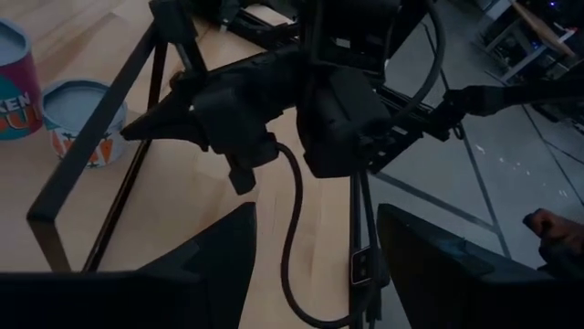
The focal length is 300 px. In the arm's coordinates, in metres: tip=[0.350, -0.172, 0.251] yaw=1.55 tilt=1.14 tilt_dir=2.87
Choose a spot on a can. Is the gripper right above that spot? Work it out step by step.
Can: at (21, 118)
Spot straight below the gripper: below the picture
Gap right in the picture: about -0.192 m
Gap up in the picture: about 0.150 m
Picture right, in the arm's axes = (cos(yaw), sin(yaw)) = (cos(1.55), sin(1.55)) = (0.021, 1.000)
Picture up, in the arm's axes = (-sin(yaw), cos(yaw)) = (-1.000, 0.021)
Move = gap right * picture right + gap up * picture up = -0.192 * (0.021, 1.000) + 0.150 * (-1.000, 0.021) = (-0.154, -0.189) m
Goal = tip + move = (0.350, -0.172) + (-0.154, -0.189) = (0.196, -0.361) m
Distance to move = sqrt((-0.154)^2 + (-0.189)^2) = 0.244 m
Lined up (within 0.02 m)? 0.244 >= 0.02, so no
